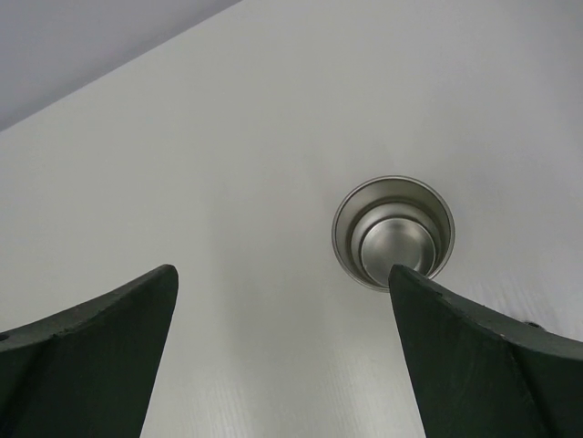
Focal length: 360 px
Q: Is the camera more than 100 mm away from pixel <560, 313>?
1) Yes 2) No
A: 1
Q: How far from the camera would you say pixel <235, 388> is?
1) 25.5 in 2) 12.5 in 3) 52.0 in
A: 2
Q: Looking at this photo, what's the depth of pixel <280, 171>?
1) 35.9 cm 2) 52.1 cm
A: 1
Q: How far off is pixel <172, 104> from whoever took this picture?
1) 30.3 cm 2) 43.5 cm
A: 2
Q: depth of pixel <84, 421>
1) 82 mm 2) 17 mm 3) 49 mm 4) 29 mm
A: 1
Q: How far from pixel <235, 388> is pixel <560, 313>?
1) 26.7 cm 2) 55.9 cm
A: 1
